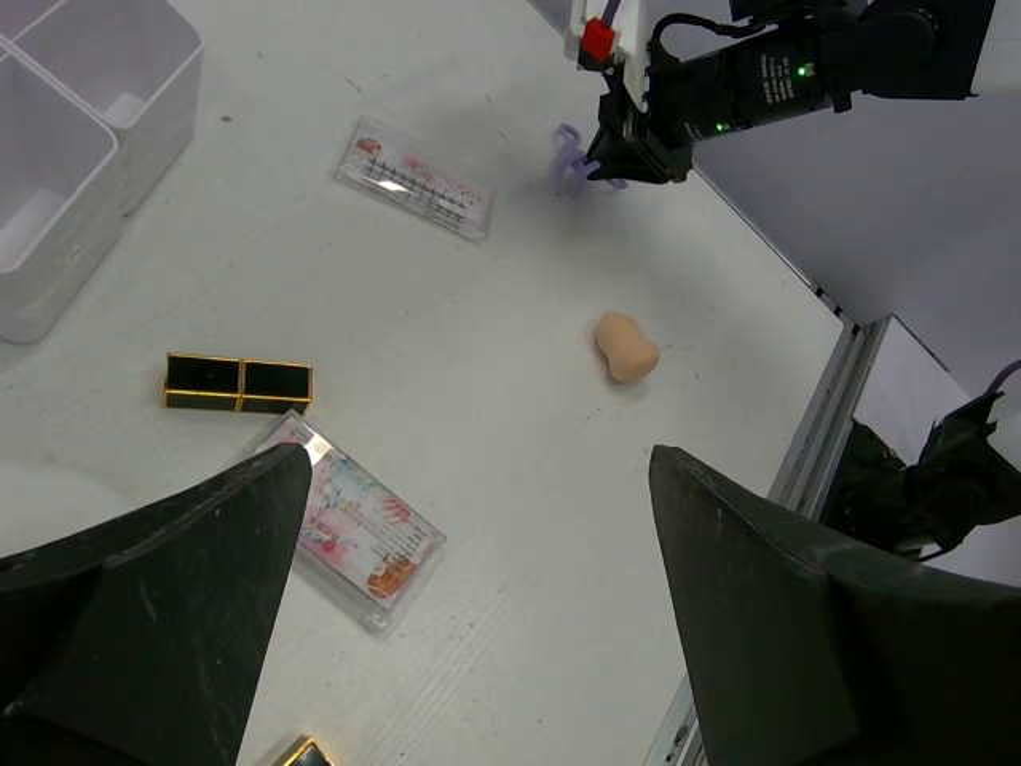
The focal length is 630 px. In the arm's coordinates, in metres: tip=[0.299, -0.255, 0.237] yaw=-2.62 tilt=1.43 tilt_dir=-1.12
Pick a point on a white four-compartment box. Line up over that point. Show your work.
White four-compartment box: at (98, 72)
Spot straight below the gripper: (303, 613)
Gap right in the image ~ -0.168 m
Gap up in the image ~ 0.270 m
Image right, in the arm's axes = (cos(yaw), sin(yaw)) = (cos(-2.62), sin(-2.62)) = (-0.867, -0.498)
Image up, in the arm's axes = (-sin(yaw), cos(yaw)) = (0.498, -0.867)
Move = gap right * image right + gap up * image up = -0.168 * (-0.867, -0.498) + 0.270 * (0.498, -0.867) = (0.280, -0.150) m
Target = tip + move = (0.299, -0.255) + (0.280, -0.150) = (0.579, -0.405) m
Distance to move = sqrt(0.280**2 + (-0.150)**2) = 0.318 m
Already lined up (within 0.02 m)? 0.318 >= 0.02, so no
